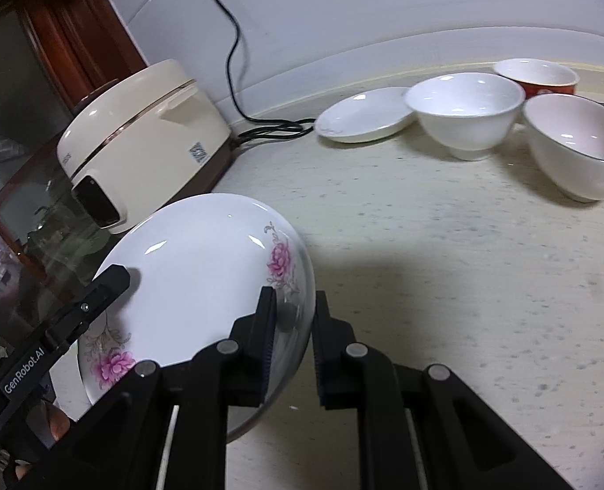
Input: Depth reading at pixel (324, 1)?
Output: Pixel (324, 1) has a depth from the camera of 25.5cm.
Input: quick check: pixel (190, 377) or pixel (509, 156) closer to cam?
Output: Checking pixel (190, 377) against pixel (509, 156), the one with less depth is pixel (190, 377).
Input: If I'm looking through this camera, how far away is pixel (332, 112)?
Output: The distance from the camera to pixel (332, 112) comes out to 33.7cm.
